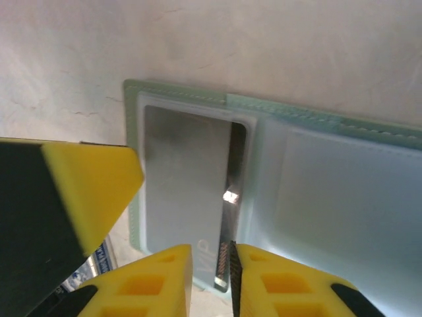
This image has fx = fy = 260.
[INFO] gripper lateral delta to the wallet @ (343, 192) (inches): 1.6 to the right
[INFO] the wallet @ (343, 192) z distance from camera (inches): 3.1
